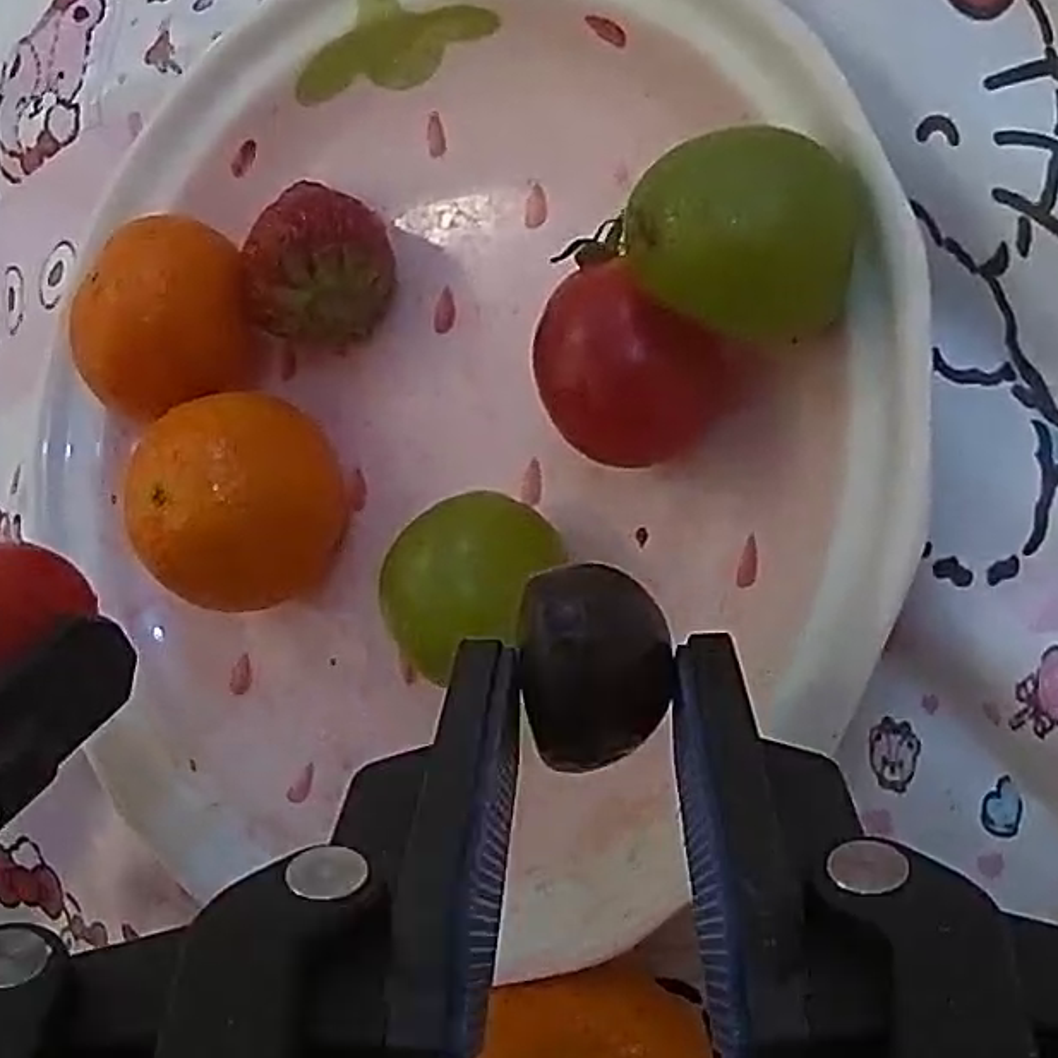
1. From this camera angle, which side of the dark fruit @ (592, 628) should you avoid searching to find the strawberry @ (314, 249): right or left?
right
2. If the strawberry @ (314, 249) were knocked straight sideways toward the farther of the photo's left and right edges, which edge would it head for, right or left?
right
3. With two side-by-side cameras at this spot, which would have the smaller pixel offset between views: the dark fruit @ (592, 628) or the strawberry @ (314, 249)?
the strawberry
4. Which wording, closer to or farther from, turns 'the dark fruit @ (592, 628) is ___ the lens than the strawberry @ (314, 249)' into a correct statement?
closer to
